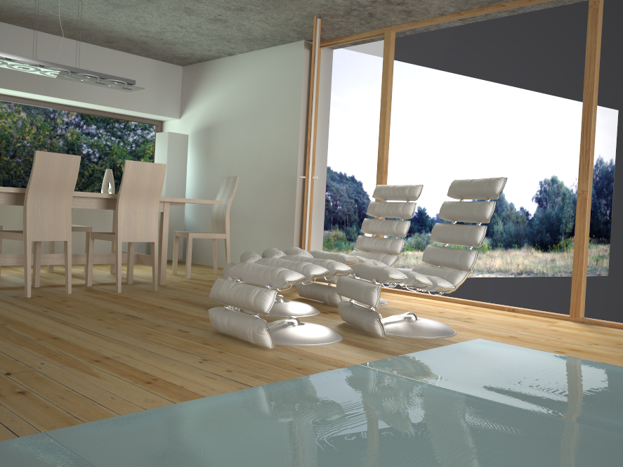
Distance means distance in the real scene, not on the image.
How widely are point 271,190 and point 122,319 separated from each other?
10.4 ft

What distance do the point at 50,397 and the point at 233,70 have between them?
552 centimetres

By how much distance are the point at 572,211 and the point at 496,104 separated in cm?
107

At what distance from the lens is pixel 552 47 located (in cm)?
466

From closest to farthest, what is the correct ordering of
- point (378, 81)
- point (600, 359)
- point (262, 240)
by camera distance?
point (600, 359)
point (262, 240)
point (378, 81)

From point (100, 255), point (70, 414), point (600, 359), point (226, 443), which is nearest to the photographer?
point (226, 443)

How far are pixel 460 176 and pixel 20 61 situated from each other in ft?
12.0

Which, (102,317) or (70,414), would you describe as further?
(102,317)

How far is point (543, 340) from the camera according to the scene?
3.73 meters

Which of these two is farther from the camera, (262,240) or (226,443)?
(262,240)

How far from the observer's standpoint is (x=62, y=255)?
17.3ft

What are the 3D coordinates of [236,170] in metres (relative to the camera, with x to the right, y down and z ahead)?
(-0.85, -0.71, 7.07)

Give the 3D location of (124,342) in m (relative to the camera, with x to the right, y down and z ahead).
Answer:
(-0.92, 0.54, 3.11)

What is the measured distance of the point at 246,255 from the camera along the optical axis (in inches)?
168

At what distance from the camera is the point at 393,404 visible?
7.52 ft

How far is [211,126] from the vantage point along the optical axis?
743cm

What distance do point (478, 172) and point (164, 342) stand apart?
3057mm

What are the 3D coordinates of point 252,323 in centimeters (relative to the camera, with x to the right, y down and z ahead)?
(-29, 45, 312)

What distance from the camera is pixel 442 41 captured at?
5.35 meters

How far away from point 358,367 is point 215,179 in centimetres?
488

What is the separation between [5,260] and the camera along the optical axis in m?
4.99

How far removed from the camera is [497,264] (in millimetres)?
4963

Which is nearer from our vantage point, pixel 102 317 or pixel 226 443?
pixel 226 443
